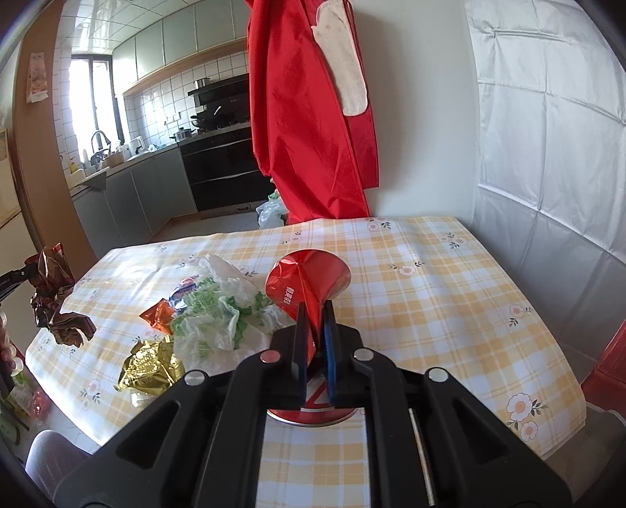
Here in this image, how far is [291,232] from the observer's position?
590 mm

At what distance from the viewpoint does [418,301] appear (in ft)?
1.129

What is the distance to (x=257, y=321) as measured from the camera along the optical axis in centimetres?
26.6

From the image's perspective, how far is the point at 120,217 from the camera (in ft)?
4.504

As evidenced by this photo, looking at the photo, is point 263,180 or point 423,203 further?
point 263,180

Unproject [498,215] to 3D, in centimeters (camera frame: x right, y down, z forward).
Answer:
(48.7, -9.1, 49.4)

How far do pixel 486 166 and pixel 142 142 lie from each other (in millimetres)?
2950

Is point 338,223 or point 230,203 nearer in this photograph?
point 338,223

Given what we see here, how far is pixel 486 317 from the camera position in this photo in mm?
285

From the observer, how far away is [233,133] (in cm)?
171.4

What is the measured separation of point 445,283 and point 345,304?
17.8 centimetres

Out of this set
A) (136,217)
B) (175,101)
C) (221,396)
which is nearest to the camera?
(221,396)

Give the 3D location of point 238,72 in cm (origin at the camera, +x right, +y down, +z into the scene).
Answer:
(-75.0, -179.6, 184.9)

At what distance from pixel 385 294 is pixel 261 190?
182.3 cm

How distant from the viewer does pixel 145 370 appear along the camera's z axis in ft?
0.761

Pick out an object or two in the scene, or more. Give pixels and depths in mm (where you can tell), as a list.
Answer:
- crushed red drink can (307, 285)
- crumpled gold foil wrapper (151, 367): 237 mm
- small orange-red foil packet (159, 315): 367 mm

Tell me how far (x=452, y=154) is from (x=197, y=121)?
7.024 ft

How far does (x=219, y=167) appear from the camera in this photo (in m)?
1.877
